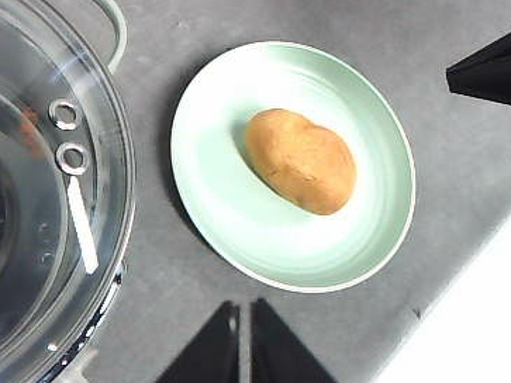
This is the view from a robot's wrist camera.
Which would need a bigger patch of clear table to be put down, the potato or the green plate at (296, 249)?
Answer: the green plate
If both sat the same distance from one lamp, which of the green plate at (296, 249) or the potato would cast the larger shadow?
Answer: the green plate
